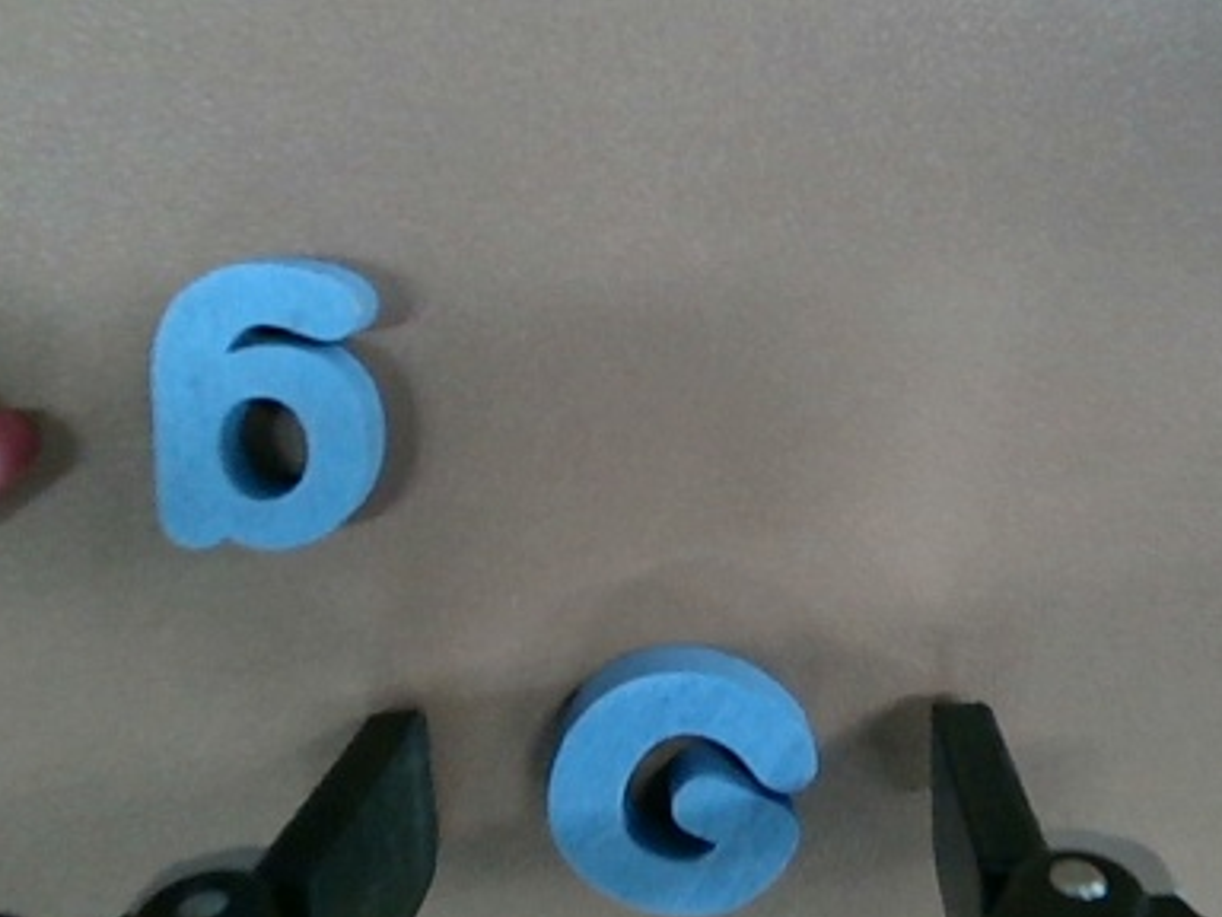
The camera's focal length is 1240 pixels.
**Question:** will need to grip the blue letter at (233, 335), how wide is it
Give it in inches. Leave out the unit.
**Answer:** 1.0

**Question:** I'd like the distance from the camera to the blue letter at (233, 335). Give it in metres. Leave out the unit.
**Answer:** 0.135

